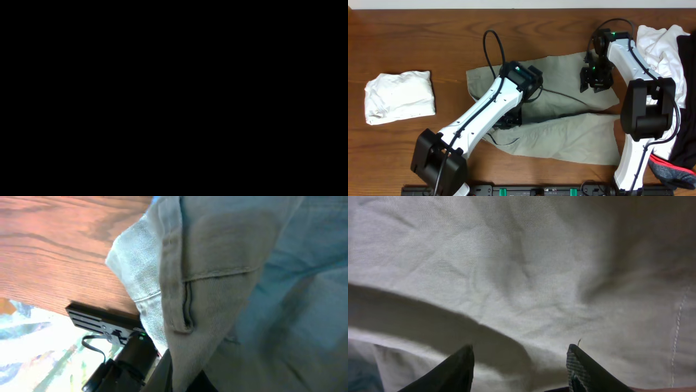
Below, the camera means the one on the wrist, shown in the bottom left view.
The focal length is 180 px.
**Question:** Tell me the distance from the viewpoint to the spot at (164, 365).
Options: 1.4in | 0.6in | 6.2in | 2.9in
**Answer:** 2.9in

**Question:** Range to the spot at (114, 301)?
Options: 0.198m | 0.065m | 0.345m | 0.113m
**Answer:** 0.345m

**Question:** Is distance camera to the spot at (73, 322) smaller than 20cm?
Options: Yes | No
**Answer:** No

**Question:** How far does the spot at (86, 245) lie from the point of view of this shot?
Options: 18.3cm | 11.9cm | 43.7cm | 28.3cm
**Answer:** 28.3cm

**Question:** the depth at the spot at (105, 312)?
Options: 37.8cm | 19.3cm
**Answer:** 37.8cm

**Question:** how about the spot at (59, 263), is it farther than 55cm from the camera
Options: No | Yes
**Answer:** No

